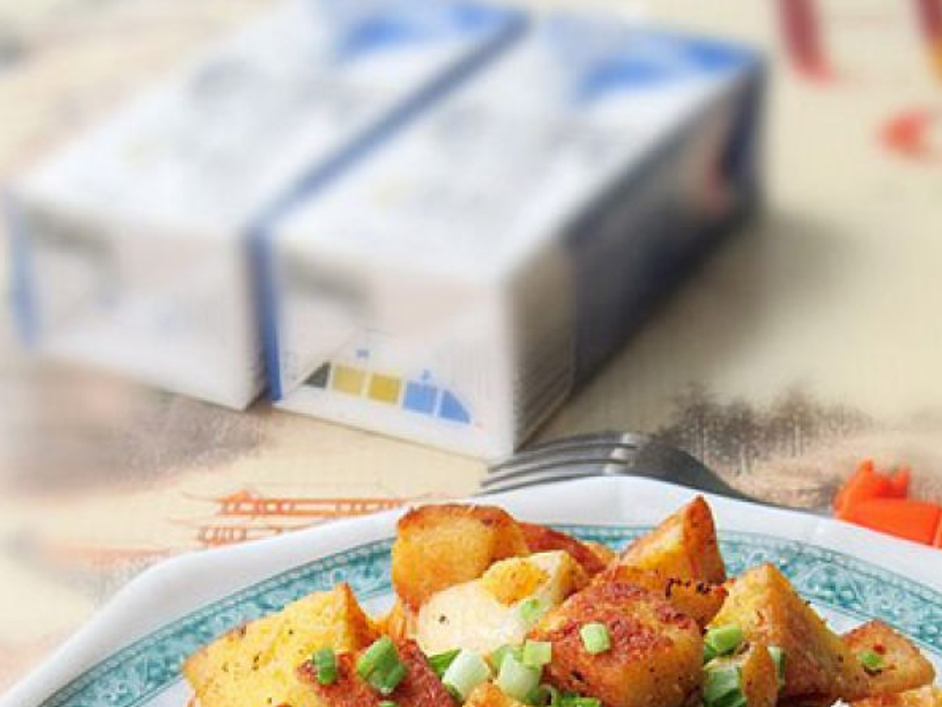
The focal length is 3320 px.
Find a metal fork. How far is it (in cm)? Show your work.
Location: (604, 459)
Edges: (496, 463), (756, 499)
Size in pixels = √((756 - 496)² + (499 - 463)²) = 262 px
Physical size ≈ 5.0 cm
Depth = focal length × physical size / size in pixels = 3320 × 5.0 / 262 = 63.4 cm
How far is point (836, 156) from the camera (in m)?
0.822
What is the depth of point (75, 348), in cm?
72.0
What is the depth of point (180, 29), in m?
0.873
